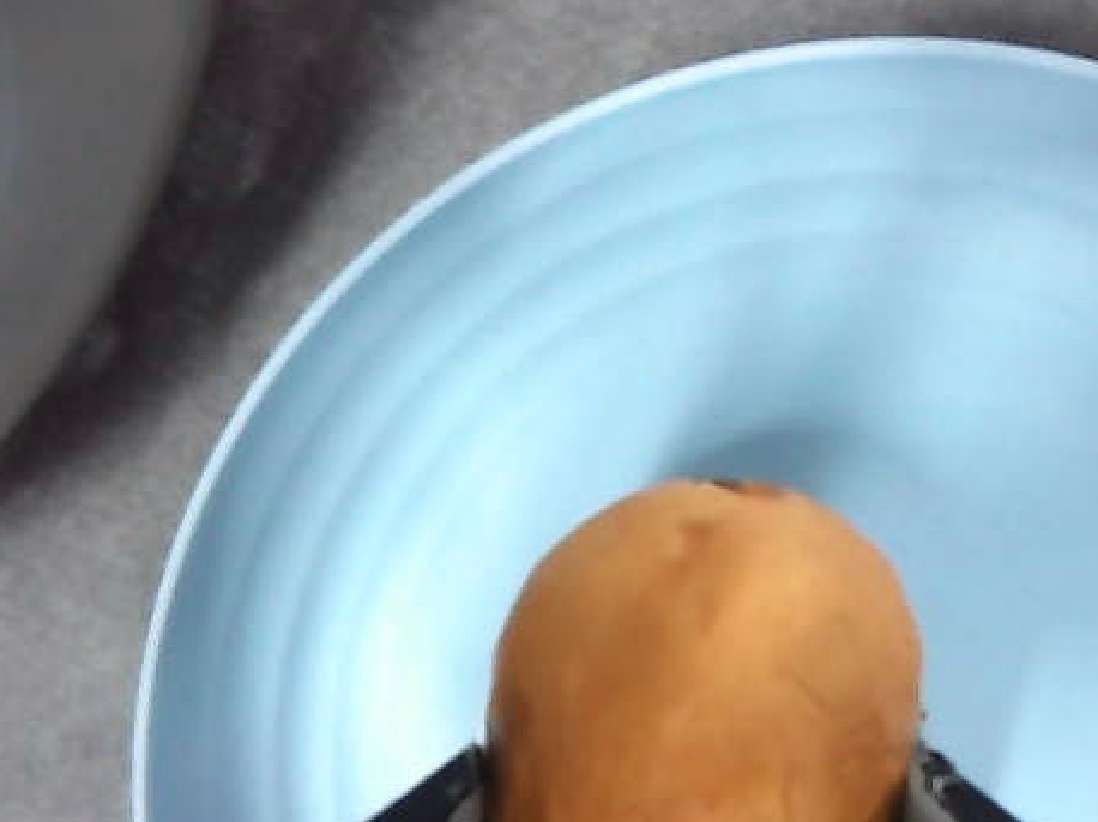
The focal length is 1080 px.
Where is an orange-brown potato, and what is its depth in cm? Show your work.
Position in the image: (706, 710)
Edge pixels: (488, 809), (898, 818)
Apparent size = sqrt((898 - 488)^2 + (818 - 809)^2) = 410 px
Real size ≈ 4.4 cm
Distance = focal length * real size / apparent size = 1080 * 4.4 / 410 = 11.6 cm
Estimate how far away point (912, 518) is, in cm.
16.0
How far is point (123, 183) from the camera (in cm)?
12.6
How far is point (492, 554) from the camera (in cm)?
16.0
